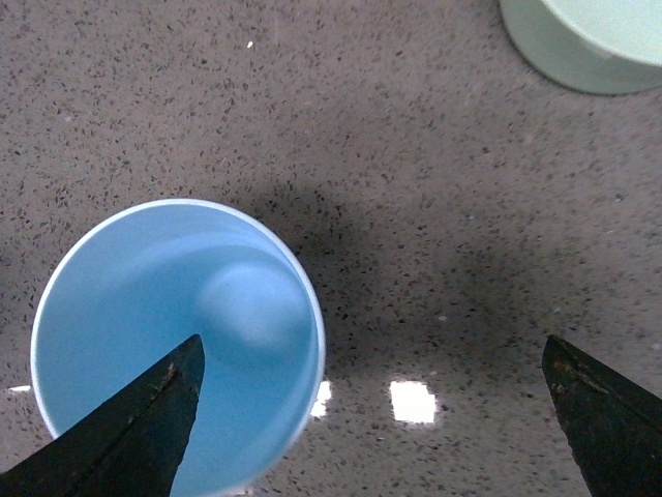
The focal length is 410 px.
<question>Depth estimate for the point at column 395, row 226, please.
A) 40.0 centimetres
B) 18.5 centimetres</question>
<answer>B)</answer>
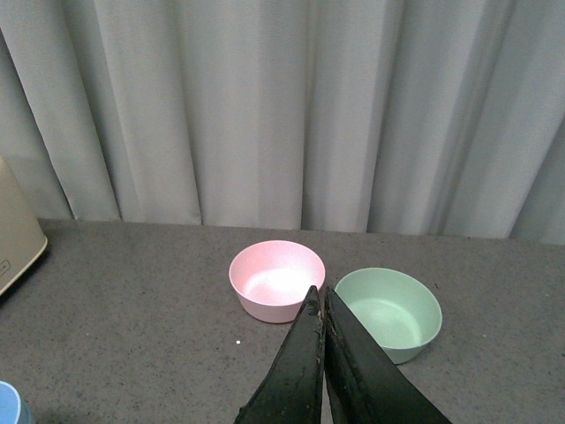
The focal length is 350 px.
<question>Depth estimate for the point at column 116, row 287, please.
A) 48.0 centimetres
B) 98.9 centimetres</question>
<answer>A)</answer>
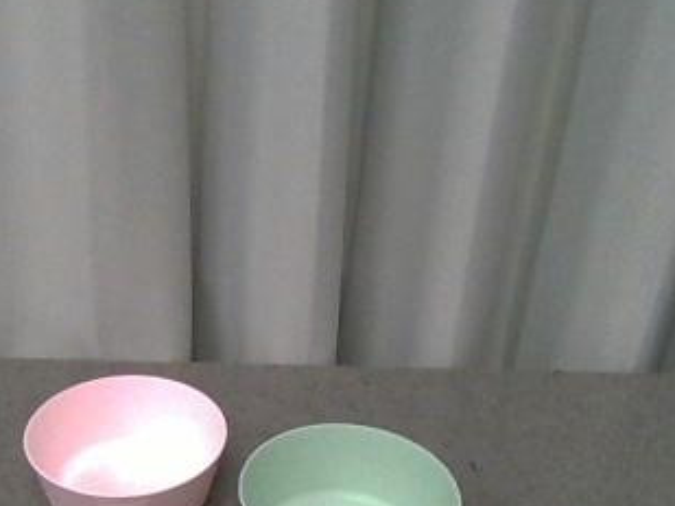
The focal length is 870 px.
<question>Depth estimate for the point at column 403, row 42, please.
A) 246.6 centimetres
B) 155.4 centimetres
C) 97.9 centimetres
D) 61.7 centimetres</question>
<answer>D)</answer>
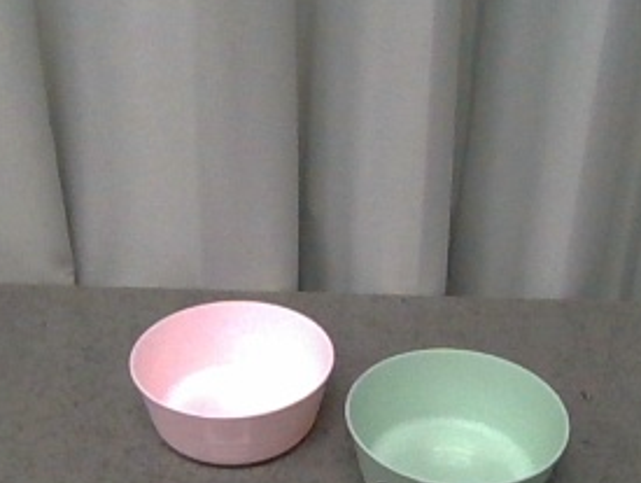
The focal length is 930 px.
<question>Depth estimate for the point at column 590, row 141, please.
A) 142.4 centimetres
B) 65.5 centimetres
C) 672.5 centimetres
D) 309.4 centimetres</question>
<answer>B)</answer>
